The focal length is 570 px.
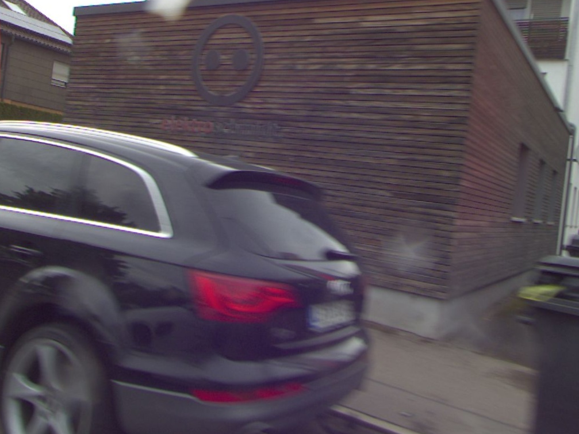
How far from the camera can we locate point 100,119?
904 cm

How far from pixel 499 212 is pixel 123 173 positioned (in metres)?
6.62

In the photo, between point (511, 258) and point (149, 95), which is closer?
point (149, 95)

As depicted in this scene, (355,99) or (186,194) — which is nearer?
(186,194)

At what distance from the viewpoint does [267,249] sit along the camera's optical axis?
268 centimetres

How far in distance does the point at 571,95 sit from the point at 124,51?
12.4m

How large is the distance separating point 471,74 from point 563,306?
3999mm

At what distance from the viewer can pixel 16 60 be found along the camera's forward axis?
24.9m

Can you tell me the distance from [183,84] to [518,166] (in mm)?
5370

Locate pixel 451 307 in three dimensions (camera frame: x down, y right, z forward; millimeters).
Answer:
(1001, 1852, 6609)

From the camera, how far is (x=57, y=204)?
3.18 m

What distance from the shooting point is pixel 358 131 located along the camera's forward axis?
6754mm

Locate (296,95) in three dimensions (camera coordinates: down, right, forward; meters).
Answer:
(-1.50, 0.09, 7.17)

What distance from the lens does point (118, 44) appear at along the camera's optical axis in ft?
29.1

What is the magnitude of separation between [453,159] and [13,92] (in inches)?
944

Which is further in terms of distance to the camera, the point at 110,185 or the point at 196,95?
the point at 196,95

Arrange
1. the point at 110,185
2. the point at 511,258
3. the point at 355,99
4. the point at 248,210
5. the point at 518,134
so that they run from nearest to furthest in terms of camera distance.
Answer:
the point at 248,210 < the point at 110,185 < the point at 355,99 < the point at 518,134 < the point at 511,258

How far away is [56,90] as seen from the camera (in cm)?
2678

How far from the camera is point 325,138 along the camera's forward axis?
6.99 metres

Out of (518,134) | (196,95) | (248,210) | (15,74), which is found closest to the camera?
(248,210)

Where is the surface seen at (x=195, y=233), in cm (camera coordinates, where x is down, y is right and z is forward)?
(7, -44, 263)

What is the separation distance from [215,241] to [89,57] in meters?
7.68

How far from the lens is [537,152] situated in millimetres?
10583
